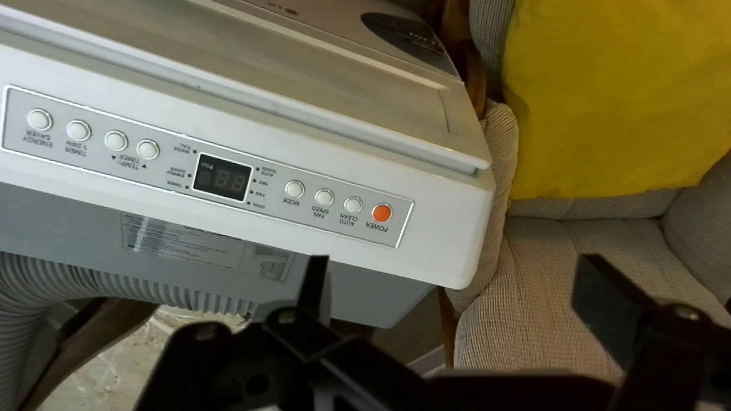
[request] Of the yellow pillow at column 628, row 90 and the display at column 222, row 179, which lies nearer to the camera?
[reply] display
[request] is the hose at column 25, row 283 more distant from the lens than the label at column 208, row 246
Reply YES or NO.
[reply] YES
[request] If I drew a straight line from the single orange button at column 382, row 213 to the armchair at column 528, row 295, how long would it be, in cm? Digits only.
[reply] 50
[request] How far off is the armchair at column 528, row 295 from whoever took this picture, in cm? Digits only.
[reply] 79
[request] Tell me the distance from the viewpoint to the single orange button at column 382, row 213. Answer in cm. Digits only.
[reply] 40
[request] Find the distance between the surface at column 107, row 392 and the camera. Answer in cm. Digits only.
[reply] 86
